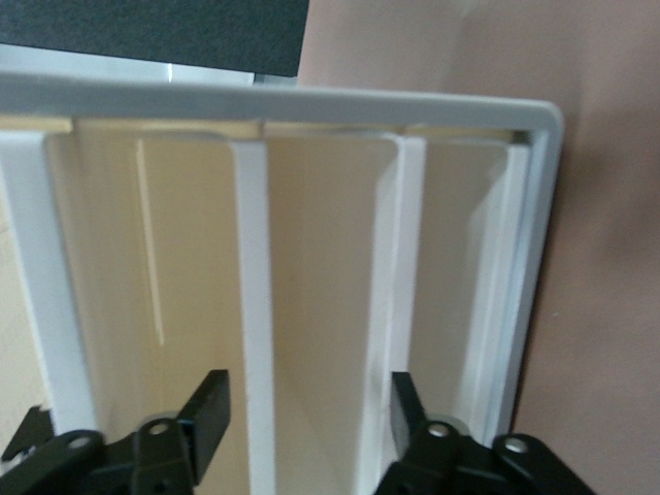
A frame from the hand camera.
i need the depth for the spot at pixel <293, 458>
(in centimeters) Close to 26.5 centimeters.
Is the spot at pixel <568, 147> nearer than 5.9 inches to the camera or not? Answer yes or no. no
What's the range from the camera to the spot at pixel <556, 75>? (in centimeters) Roughly 20.7 centimeters.
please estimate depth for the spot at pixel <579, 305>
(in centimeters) 20.2 centimeters, roughly.
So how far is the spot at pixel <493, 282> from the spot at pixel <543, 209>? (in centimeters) Approximately 4.6 centimeters.
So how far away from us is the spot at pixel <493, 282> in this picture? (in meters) Roughly 0.222 meters from the viewpoint.
